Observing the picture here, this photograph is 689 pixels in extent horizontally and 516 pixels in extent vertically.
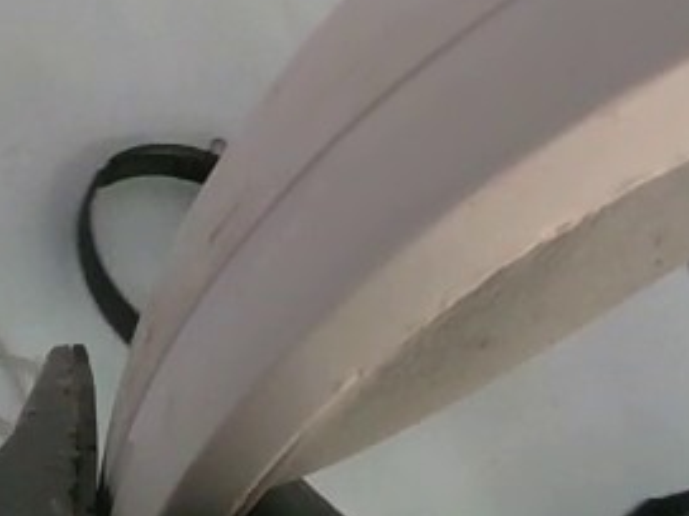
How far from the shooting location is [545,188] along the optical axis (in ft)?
0.222

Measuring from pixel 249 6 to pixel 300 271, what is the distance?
0.730 metres

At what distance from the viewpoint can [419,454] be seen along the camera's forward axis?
2.223 feet

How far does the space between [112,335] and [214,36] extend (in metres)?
0.251

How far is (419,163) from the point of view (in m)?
0.073

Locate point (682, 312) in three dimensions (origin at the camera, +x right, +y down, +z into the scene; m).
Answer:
(0.253, 0.041, 0.886)

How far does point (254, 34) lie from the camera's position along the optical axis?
2.525 ft

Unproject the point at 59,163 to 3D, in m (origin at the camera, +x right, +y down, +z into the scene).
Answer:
(-0.170, -0.056, 0.627)

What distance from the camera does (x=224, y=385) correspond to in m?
0.079

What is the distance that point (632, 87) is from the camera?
6.5 centimetres

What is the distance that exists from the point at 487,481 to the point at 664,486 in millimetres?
156

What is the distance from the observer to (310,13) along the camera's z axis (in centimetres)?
81.3

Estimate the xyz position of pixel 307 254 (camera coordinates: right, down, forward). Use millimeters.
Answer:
(-3, 0, 77)

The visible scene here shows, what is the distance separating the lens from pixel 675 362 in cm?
85.2

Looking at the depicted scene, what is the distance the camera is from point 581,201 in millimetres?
68

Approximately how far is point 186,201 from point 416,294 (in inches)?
23.89
